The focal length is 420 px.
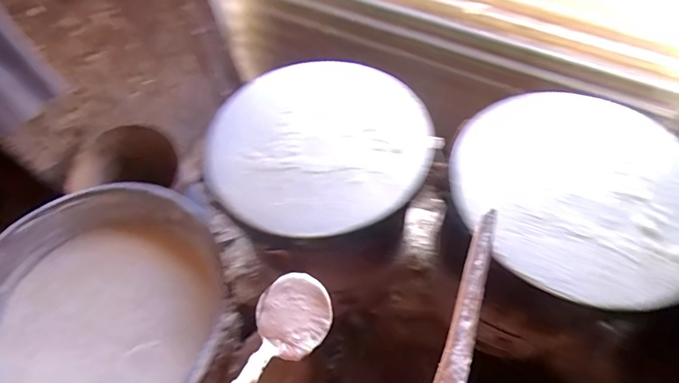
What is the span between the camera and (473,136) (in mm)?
715

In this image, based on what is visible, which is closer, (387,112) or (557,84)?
(387,112)

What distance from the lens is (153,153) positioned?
144.3 centimetres

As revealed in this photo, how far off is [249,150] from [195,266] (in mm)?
280

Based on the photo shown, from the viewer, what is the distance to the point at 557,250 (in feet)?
1.918

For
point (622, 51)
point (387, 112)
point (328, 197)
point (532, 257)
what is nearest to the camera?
point (532, 257)

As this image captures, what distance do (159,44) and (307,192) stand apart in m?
1.027

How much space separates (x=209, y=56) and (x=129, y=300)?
109.1cm

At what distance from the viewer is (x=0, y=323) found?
2.755 ft

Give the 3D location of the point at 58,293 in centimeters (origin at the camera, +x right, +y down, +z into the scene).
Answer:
(-65.7, 23.8, 97.6)

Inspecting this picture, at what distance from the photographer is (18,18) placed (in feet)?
3.498

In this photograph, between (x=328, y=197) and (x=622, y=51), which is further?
(x=622, y=51)

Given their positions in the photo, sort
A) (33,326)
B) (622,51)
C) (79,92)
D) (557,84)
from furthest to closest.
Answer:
(557,84) > (622,51) > (79,92) > (33,326)

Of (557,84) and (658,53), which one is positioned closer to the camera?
(658,53)

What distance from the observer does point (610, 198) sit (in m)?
0.626

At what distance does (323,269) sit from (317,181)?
0.759 ft

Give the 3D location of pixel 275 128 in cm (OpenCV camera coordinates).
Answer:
(-11.0, -10.8, 71.9)

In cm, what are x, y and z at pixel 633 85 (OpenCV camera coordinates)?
(96.5, -34.9, 137.0)

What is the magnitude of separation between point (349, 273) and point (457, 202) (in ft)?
1.023

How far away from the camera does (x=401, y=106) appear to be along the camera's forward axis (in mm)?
750

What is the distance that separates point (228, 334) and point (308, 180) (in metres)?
0.515

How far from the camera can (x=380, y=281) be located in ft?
3.004

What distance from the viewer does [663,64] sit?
128.3 cm
